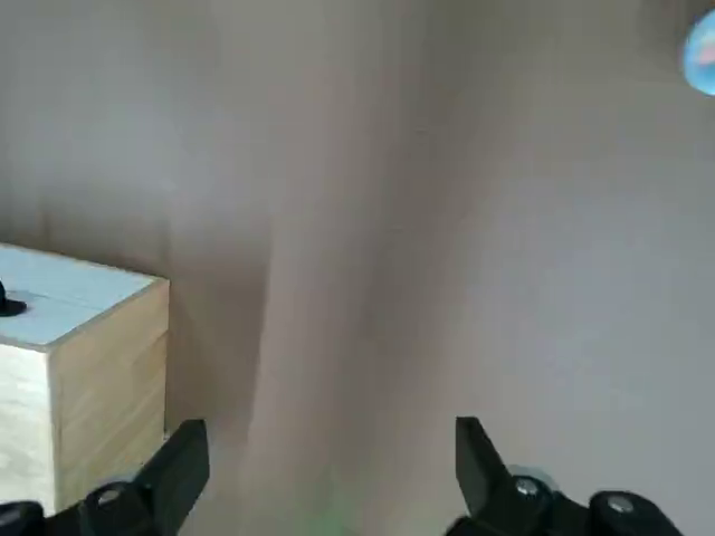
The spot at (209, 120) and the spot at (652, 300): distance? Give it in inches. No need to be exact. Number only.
22
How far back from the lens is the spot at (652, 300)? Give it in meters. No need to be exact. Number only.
0.51
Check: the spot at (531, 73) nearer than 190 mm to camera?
No
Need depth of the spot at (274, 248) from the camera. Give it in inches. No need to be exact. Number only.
22
